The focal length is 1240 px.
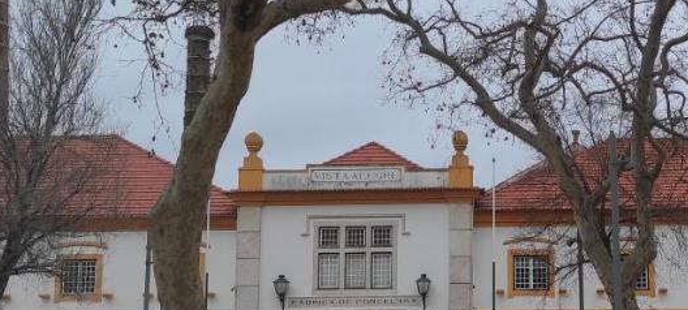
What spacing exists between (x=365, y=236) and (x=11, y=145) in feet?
36.7

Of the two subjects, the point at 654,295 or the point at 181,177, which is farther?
the point at 654,295

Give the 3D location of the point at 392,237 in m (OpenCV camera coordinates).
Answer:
(1.51, 2.53, 38.17)

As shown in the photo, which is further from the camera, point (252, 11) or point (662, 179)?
point (662, 179)

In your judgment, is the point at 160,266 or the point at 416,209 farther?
the point at 416,209

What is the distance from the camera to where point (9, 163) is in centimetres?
3165

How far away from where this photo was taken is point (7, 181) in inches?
1247

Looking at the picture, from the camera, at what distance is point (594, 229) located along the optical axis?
83.2ft

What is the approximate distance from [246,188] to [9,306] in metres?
8.07

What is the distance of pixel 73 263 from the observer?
39790mm

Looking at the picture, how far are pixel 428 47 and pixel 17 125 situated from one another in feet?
40.1

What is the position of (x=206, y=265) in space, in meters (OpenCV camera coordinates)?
(-4.13, 3.38, 39.04)

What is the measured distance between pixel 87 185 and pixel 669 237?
17.2 metres

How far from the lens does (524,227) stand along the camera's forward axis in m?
38.1

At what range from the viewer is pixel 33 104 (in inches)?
1274

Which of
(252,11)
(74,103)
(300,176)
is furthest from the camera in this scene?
(300,176)

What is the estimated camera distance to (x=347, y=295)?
124ft

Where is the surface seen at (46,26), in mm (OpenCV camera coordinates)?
(-7400, -3228, 32931)

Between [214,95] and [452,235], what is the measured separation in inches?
1013

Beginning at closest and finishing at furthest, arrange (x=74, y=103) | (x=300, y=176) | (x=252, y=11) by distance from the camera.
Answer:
1. (x=252, y=11)
2. (x=74, y=103)
3. (x=300, y=176)

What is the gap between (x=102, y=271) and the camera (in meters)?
39.6

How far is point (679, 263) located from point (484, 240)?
610cm

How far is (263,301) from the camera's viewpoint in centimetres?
3818
